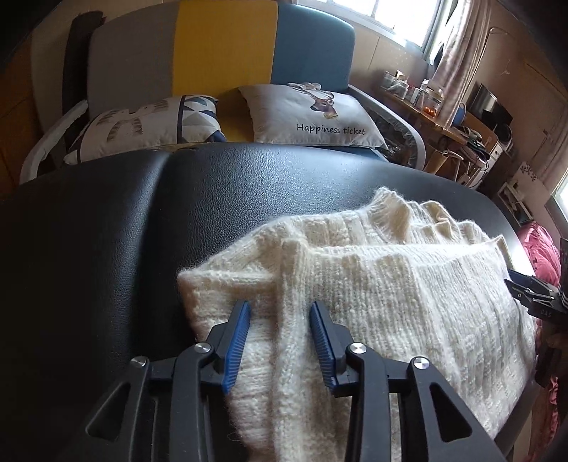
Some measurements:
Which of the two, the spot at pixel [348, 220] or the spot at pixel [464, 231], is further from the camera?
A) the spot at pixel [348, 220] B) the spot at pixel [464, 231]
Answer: B
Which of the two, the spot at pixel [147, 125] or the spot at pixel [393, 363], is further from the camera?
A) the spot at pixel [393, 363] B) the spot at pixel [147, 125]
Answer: B
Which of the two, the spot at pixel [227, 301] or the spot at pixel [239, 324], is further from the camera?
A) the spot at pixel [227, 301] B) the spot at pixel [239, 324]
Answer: A
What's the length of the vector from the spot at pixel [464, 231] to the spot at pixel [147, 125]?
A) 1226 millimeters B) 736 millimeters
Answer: B
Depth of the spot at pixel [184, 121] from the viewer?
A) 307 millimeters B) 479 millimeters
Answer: B
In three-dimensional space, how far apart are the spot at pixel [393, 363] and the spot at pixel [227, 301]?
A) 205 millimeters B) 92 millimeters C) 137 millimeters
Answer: B
